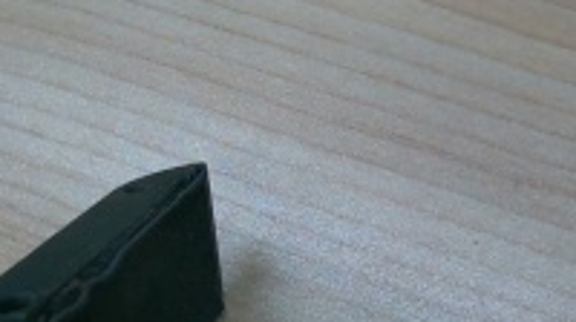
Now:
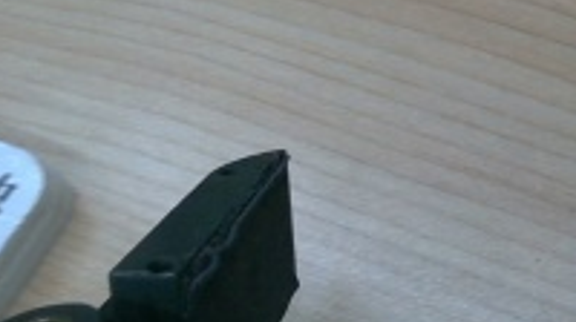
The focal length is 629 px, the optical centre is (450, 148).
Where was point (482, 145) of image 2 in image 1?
[413, 107]
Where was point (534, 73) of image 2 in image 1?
[476, 23]
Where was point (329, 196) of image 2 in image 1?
[231, 171]
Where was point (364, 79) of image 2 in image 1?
[277, 33]
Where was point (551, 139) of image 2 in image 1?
[494, 99]
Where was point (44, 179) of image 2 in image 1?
out of view
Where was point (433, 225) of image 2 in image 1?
[352, 203]
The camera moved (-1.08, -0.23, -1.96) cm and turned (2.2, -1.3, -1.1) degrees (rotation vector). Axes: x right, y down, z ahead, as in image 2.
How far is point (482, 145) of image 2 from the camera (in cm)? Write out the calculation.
Match in image 1: (413, 107)
Lens distortion: small
Without the rotation = (413, 107) rotated by (-2.2, 1.3, 1.1) degrees = (428, 131)
Shift in x = 428 - 482 = -54 px
Pixels from centre = 428 - 450 = -22 px
Depth = (focal length * move right - pixels from centre * move ahead) / shift = (629 * (-1.08) - (-22) * (-1.96)) / (-54) = (-679.32 - 43.12) / (-54) = -722.44 / (-54) = 13.4 cm
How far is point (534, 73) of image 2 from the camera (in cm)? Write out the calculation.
Match in image 1: (476, 23)
Lens distortion: small
Without the rotation = (476, 23) rotated by (-2.2, 1.3, 1.1) degrees = (492, 48)
Shift in x = 492 - 534 = -42 px
Pixels from centre = 492 - 450 = 42 px
Depth = (focal length * move right - pixels from centre * move ahead) / shift = (629 * (-1.08) - 42 * (-1.96)) / (-42) = (-679.32 - (-82.32)) / (-42) = -597 / (-42) = 14.2 cm
